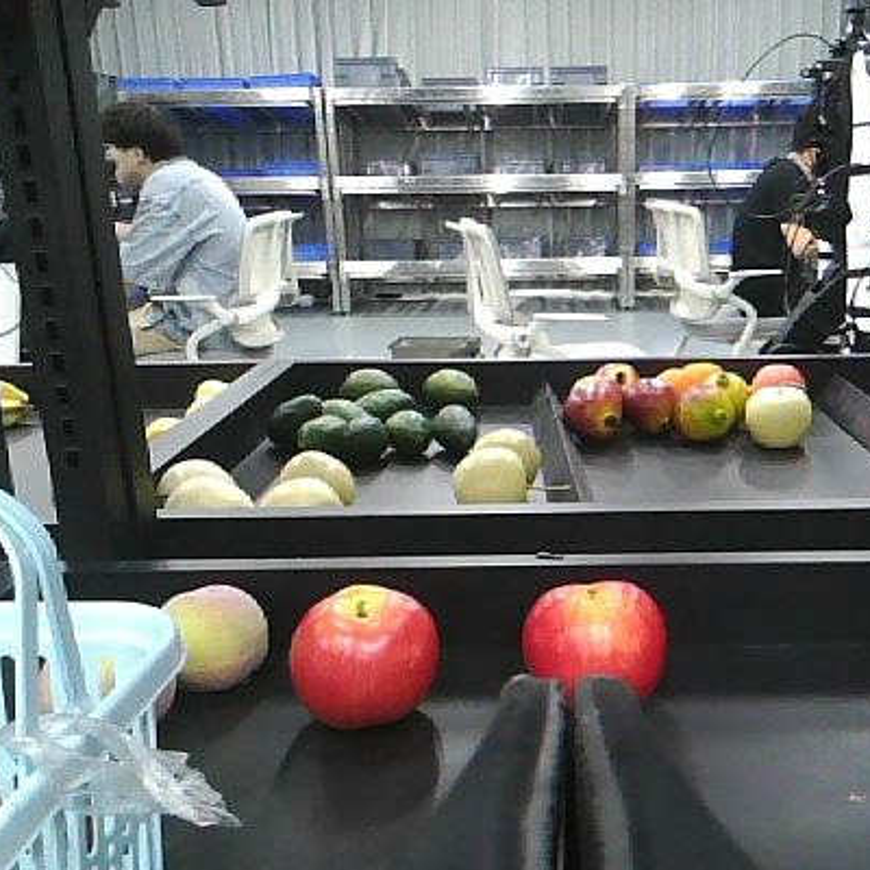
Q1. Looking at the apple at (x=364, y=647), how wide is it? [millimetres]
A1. Just about 95 mm.

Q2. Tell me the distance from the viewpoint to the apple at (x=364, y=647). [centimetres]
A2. Close to 68.2 cm.

